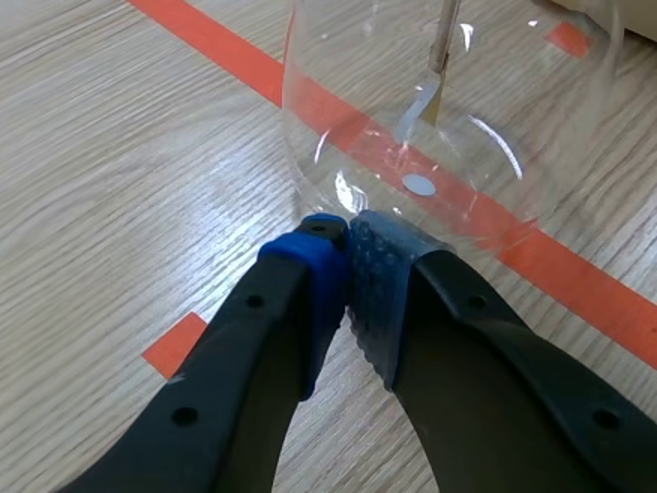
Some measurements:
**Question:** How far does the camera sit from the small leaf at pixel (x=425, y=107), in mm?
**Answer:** About 147 millimeters

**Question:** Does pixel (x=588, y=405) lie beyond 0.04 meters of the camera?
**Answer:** Yep

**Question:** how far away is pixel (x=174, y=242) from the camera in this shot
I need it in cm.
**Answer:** About 19.6 centimeters

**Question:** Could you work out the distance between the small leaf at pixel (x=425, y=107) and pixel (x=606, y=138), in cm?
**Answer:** About 11.4 centimeters

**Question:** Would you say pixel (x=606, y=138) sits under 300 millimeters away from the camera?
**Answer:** Yep

